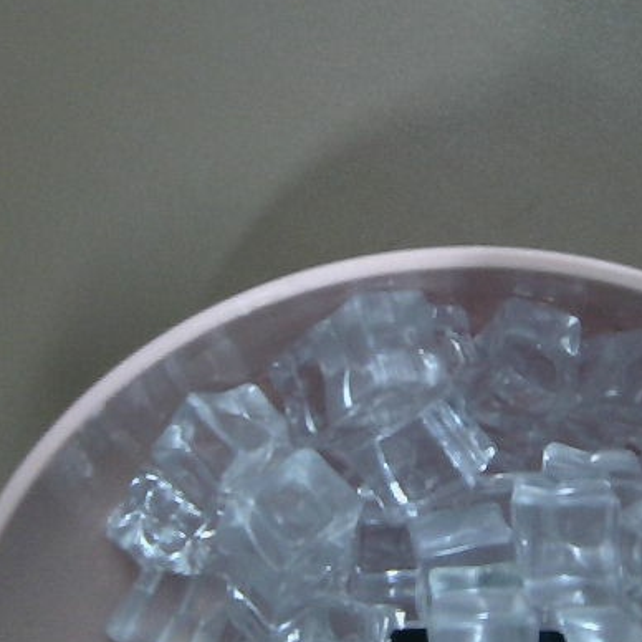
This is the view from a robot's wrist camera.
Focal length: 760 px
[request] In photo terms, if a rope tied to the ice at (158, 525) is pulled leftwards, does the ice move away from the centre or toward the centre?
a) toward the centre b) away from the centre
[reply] b) away from the centre
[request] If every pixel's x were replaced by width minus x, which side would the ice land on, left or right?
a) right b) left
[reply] a) right
